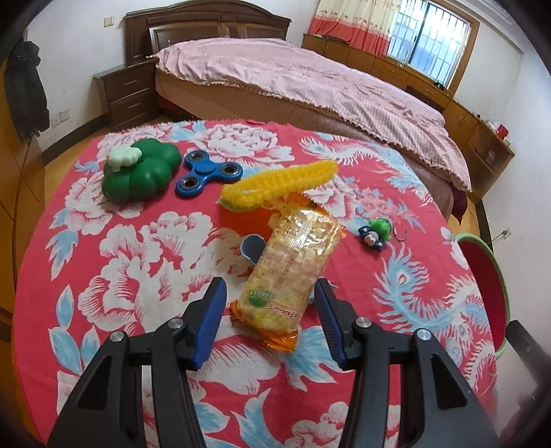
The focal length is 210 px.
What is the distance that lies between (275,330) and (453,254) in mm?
258

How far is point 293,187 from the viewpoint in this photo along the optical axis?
0.136 metres

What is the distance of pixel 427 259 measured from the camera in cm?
19.3

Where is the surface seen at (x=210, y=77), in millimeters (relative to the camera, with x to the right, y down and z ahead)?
(-316, -760, 839)

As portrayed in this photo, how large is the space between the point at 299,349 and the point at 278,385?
0.096ft

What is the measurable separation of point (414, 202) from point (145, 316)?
335 millimetres

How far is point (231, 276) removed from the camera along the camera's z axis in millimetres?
152

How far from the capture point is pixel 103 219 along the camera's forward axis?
0.158 metres

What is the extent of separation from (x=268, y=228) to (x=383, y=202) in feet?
0.505

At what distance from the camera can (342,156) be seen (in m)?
0.284

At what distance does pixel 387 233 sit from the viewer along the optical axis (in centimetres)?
18.5

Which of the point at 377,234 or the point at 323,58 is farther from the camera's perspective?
the point at 323,58

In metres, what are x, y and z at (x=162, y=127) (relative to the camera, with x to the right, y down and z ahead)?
(-0.170, -0.154, 0.266)

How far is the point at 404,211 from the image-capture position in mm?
235

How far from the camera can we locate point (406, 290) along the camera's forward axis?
0.165 metres

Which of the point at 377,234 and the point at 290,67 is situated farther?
the point at 290,67

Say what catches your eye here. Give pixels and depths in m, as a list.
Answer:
- red floral tablecloth (138, 276): 0.137 m
- yellow bristly toy (279, 183): 0.134 m
- blue fidget spinner (207, 172): 0.202 m
- nightstand (127, 93): 0.976 m
- green plastic toy (138, 172): 0.166 m
- snack packet (293, 262): 0.128 m

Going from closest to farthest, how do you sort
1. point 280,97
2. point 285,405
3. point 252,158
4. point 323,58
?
point 285,405 < point 252,158 < point 280,97 < point 323,58
